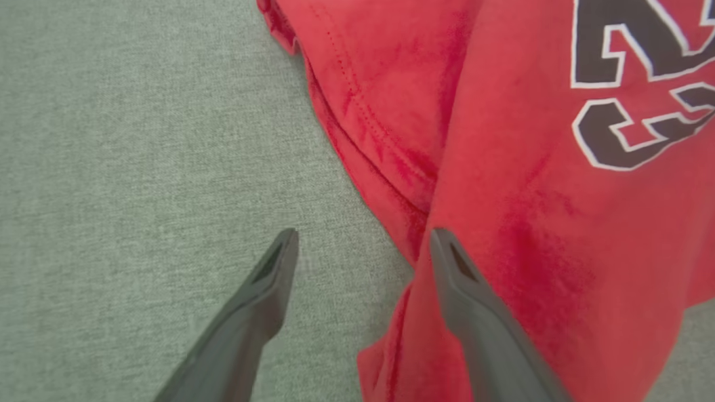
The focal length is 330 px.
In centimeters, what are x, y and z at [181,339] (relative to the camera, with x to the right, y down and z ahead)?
(-6.5, 5.1, 11.6)

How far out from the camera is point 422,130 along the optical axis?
0.14m

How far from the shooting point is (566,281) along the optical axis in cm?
12.8

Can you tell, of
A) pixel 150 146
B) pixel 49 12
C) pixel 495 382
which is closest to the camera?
pixel 495 382

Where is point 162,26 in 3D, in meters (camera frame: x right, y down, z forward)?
(-0.097, -0.087, 0.167)

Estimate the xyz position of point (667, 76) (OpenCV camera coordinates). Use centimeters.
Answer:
(14.8, -6.0, 15.3)

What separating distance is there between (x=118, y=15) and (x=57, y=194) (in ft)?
0.33

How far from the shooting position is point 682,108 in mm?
151

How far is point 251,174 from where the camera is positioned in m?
0.14

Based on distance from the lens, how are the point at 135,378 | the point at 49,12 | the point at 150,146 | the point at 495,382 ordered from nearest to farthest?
the point at 495,382, the point at 135,378, the point at 150,146, the point at 49,12

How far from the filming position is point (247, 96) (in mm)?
154

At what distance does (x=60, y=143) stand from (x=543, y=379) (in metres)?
0.19

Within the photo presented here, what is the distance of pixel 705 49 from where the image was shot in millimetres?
145

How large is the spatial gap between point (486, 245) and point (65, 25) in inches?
8.96

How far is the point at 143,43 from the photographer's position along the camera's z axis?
6.37 inches

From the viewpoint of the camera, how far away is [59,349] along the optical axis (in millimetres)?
111

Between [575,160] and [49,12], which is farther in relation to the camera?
[49,12]

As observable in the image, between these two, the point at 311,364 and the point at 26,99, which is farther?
the point at 26,99

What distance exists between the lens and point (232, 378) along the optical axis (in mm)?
61

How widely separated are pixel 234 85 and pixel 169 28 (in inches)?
1.97

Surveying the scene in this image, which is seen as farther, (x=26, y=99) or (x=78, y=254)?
(x=26, y=99)

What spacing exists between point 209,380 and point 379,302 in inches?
3.08

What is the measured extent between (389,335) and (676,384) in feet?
0.46
